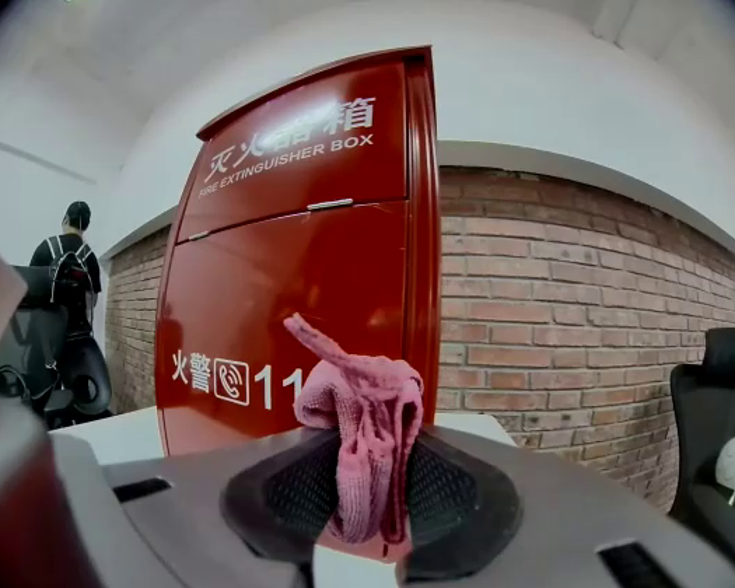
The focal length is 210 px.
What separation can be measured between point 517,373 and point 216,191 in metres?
0.69

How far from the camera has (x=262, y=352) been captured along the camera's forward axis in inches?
5.98

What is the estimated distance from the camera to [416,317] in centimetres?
12.7

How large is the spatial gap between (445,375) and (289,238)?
19.57 inches

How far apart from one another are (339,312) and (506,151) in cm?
62.0

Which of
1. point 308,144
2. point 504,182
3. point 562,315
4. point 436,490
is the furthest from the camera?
point 504,182

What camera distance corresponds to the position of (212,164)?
226 millimetres

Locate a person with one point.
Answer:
(63, 284)

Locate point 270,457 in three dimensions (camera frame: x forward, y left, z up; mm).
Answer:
(59, 35, -57)

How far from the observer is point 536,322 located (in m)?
0.46

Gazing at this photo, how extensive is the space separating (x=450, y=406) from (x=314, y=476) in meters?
0.53

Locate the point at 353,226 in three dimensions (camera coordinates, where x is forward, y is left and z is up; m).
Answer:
(0.150, 0.010, 0.049)

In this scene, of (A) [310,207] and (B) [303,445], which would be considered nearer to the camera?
(B) [303,445]

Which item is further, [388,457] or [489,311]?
[489,311]

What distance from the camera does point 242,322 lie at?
0.16 m

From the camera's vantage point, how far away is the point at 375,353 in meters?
0.13

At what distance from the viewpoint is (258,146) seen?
0.20 meters

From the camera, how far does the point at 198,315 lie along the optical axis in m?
0.18

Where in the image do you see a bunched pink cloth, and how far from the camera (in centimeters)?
(361,433), 7.8 centimeters
